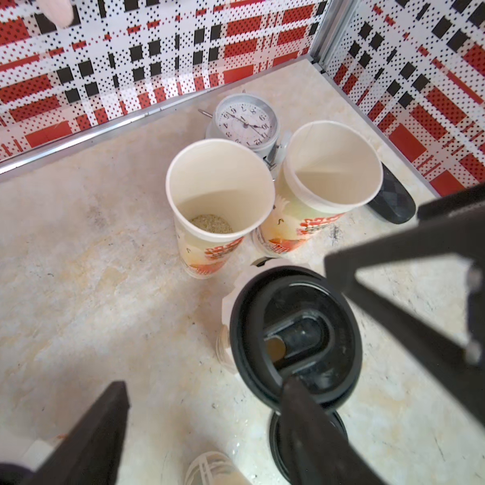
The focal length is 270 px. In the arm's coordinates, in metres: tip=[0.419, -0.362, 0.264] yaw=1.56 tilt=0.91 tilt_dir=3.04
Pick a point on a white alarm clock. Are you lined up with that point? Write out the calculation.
White alarm clock: pixel (247, 119)
Going straight down, the gripper lands at: (179, 381)
Gap right in the image ≈ 0.092 m
Gap up in the image ≈ 0.342 m
Image right, in the arm's axes = (cos(yaw), sin(yaw)) = (cos(1.56), sin(1.56)) = (0.011, 1.000)
Image up, in the arm's axes = (-sin(yaw), cos(yaw)) = (-1.000, 0.011)
Move = gap right × image right + gap up × image up = 0.092 × (0.011, 1.000) + 0.342 × (-1.000, 0.011) = (-0.341, 0.096) m
Target = tip + move = (0.419, -0.362) + (-0.341, 0.096) = (0.078, -0.266) m
Length of the move = √((-0.341)² + 0.096²) = 0.354 m
Lined up (within 0.02 m)? 0.354 ≥ 0.02, so no
